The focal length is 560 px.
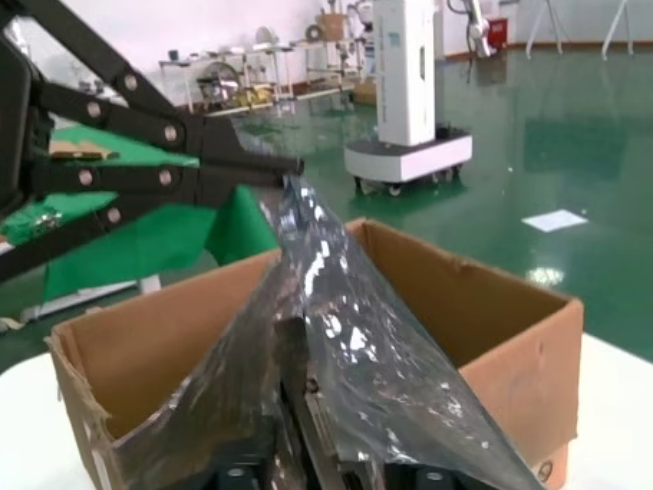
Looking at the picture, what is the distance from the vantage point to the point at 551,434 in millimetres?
408

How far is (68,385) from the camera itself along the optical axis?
15.29 inches

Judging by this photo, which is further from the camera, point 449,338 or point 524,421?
point 449,338

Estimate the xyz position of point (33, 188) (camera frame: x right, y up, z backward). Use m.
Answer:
(-0.101, 0.019, -0.188)

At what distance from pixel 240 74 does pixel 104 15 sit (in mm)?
1357

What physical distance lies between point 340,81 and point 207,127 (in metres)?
5.603

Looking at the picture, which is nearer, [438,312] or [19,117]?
[19,117]

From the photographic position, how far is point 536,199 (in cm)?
297.3

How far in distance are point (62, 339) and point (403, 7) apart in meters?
2.763

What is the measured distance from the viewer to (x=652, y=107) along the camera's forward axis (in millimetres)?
4436

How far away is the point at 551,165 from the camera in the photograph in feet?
11.252

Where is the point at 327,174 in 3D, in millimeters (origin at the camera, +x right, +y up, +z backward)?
(6, 470, -3749)

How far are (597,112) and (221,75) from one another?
130.25 inches

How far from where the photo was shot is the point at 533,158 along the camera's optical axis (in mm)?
3583

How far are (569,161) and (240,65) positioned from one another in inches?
127.77

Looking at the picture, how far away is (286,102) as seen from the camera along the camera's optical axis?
5.609 m

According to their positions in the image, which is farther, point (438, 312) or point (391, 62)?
point (391, 62)

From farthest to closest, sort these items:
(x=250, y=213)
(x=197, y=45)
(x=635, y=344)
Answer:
1. (x=197, y=45)
2. (x=635, y=344)
3. (x=250, y=213)

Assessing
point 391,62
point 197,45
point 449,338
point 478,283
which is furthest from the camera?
point 197,45

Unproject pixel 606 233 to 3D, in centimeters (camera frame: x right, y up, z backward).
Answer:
(123.0, 5.2, -252.6)

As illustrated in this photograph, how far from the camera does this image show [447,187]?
326.4cm

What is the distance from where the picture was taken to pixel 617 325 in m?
1.900

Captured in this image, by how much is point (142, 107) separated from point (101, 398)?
0.340 meters
